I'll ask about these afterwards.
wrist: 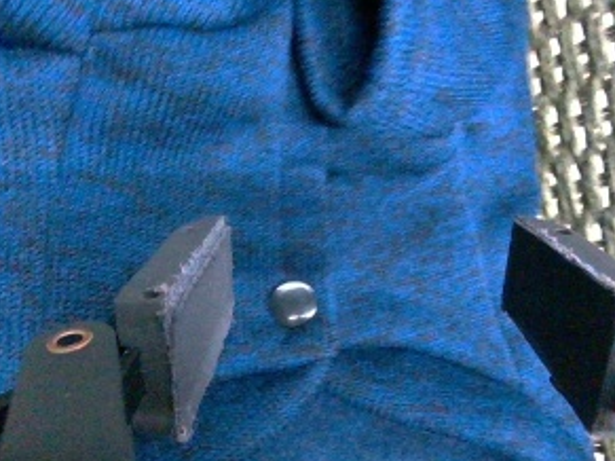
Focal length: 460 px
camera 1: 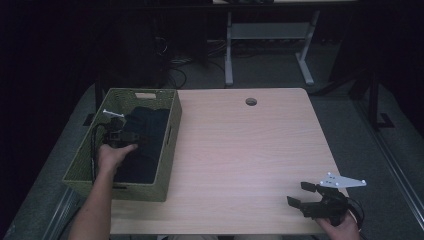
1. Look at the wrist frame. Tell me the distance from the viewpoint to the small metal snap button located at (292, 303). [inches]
I'd say 4.7 inches.
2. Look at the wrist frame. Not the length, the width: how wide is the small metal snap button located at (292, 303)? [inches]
About 0.5 inches.
